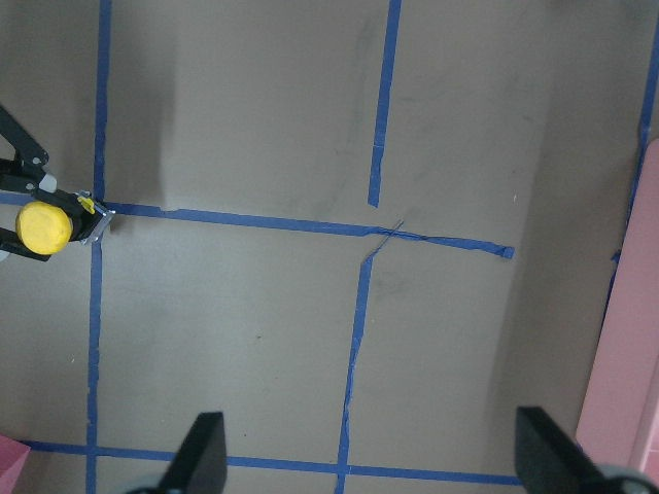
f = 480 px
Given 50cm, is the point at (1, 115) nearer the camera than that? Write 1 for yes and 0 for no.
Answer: 1
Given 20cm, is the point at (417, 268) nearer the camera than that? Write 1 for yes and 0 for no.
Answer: 0
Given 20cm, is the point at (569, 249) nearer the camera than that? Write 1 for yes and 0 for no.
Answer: 0
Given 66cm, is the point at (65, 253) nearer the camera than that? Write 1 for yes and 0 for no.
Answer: 1
